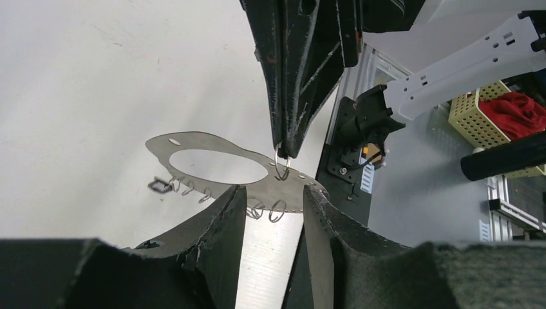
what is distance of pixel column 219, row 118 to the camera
roughly 49.5 centimetres
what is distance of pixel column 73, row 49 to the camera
roughly 43.3 centimetres
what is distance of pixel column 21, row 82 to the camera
roughly 38.9 centimetres
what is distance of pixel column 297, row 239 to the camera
roughly 47.7 centimetres
